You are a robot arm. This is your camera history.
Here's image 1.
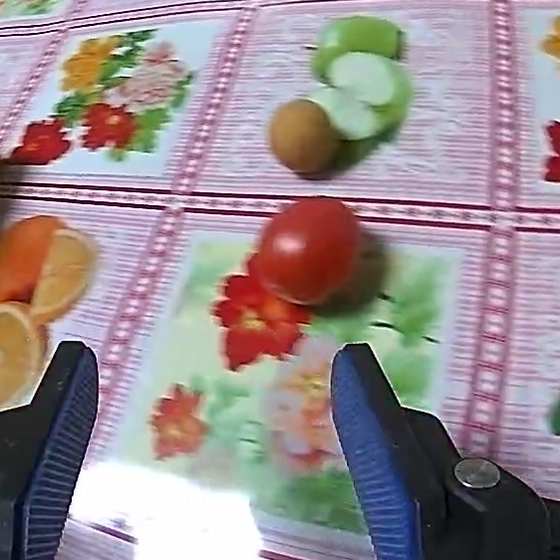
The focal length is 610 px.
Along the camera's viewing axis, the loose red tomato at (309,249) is 17.8 centimeters out.
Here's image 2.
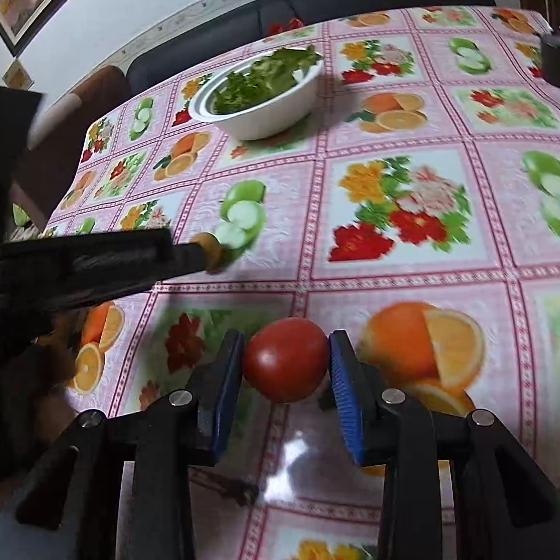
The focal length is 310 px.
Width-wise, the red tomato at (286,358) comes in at 3.4 centimeters.
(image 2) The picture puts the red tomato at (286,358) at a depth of 10.6 centimeters.
